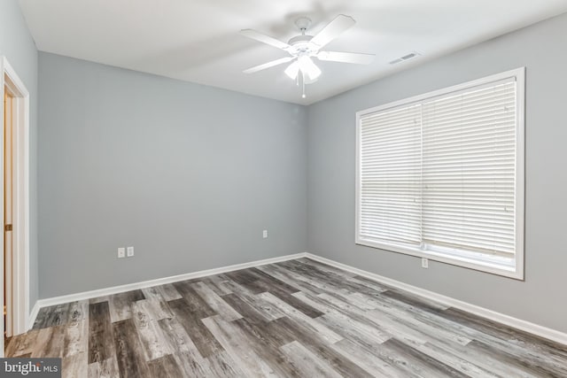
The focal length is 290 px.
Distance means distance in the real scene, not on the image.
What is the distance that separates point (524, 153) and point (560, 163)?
0.25 metres

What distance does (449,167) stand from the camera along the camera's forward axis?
314 cm

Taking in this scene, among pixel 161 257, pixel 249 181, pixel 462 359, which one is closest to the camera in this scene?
pixel 462 359

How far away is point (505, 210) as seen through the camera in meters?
2.71

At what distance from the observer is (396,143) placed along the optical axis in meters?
3.71

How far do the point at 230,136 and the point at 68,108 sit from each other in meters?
1.96

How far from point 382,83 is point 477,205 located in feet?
6.30

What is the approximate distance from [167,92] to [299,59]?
2.07 meters

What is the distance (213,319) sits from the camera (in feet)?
9.19

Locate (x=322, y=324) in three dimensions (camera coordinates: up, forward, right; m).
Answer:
(-1.27, 2.68, 0.37)

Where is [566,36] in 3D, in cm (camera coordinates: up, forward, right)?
(124, 234, 231)

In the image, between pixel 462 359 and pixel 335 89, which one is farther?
pixel 335 89

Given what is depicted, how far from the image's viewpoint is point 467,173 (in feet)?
9.80

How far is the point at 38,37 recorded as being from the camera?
277cm

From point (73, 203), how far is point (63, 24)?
1800 millimetres

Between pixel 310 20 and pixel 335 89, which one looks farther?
pixel 335 89

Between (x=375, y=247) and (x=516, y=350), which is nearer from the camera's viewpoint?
(x=516, y=350)

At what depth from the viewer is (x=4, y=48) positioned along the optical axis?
1.92 m

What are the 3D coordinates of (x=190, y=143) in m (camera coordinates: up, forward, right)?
(0.63, 3.98, -1.28)

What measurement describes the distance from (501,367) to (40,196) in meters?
4.43

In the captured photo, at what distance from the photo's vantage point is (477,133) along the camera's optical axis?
9.53 feet

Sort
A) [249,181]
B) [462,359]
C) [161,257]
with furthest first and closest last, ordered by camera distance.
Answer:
[249,181] → [161,257] → [462,359]

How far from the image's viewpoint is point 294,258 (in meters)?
4.97
